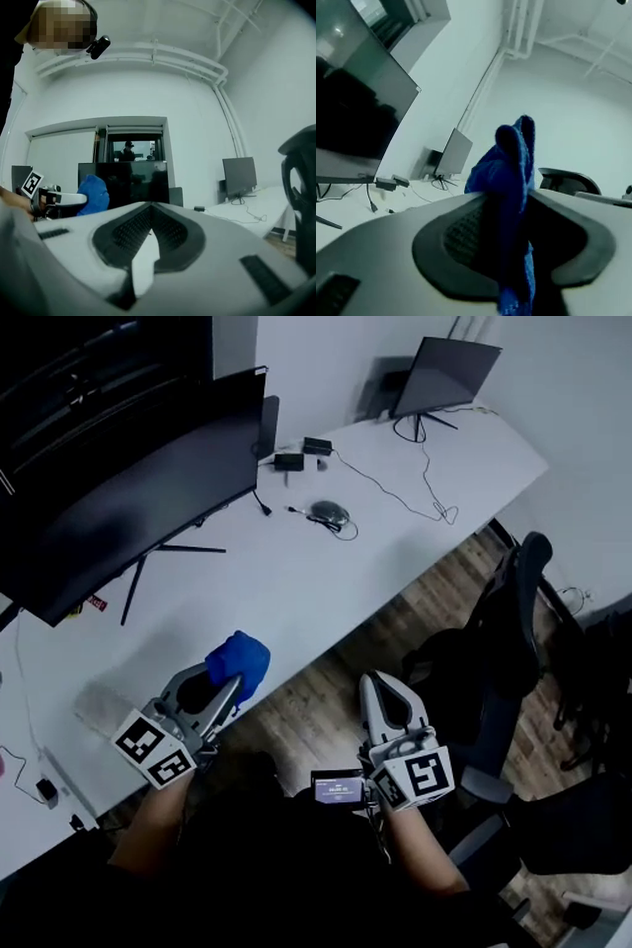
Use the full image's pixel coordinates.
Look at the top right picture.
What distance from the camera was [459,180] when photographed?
6.127 feet

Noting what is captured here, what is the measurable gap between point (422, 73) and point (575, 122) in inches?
83.49

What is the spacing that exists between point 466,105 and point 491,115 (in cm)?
46.5

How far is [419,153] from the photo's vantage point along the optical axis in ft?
3.904

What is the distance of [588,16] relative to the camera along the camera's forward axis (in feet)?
3.554

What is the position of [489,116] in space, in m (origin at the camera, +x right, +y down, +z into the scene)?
(0.203, -0.571, 2.039)

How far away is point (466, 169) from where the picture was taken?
6.760 feet

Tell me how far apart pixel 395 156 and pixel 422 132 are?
0.926 ft

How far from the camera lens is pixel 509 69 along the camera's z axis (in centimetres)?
202.2

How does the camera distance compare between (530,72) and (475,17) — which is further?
(530,72)

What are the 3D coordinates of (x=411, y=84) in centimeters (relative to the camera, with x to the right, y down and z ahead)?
(-21.3, -22.5, 44.3)

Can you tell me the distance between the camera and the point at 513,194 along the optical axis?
90 millimetres

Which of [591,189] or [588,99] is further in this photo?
[588,99]

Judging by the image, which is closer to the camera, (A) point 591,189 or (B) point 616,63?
(A) point 591,189

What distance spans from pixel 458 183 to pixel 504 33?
2073 millimetres

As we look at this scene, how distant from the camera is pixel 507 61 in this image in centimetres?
203.2

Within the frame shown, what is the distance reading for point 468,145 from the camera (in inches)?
60.98

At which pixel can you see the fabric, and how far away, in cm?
(507, 197), 9.3 cm
